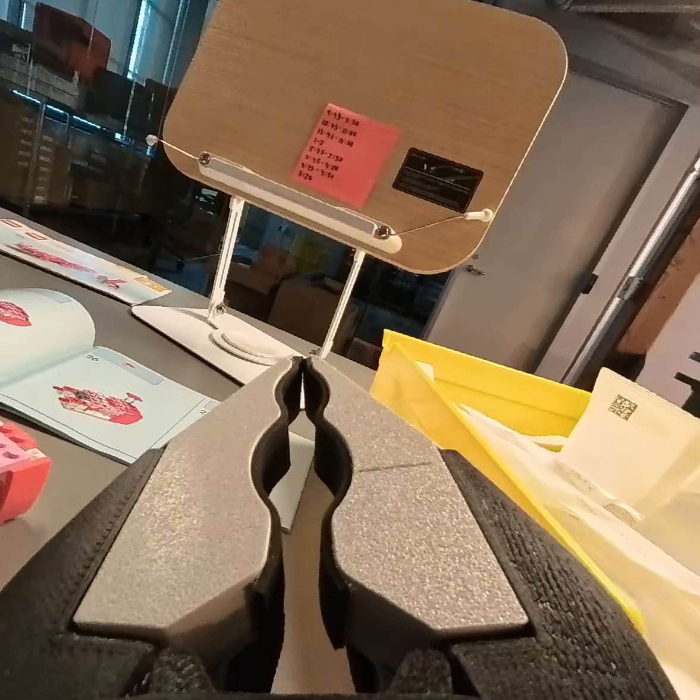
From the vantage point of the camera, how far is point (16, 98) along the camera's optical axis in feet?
10.62

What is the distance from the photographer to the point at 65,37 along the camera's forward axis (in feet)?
11.52

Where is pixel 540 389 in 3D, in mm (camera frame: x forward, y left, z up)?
(411, -155, -36)

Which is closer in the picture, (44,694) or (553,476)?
(44,694)

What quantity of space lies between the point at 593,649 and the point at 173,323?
492mm

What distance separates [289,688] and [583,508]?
0.498 ft

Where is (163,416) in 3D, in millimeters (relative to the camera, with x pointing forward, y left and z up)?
(316, 129, -47)

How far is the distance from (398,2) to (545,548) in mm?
536

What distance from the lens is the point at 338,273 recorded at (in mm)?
4269

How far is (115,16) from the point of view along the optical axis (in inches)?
169.24

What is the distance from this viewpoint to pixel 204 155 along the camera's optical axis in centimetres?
46.9

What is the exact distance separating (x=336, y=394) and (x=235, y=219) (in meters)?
0.45

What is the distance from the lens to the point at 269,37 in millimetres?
500

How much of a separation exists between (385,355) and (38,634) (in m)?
0.32

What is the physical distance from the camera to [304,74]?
490 mm

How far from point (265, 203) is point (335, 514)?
434 mm

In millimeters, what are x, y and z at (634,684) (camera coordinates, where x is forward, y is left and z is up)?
(57, -34, -41)

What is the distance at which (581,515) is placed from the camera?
219 millimetres

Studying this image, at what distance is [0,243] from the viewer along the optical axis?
1.669 feet
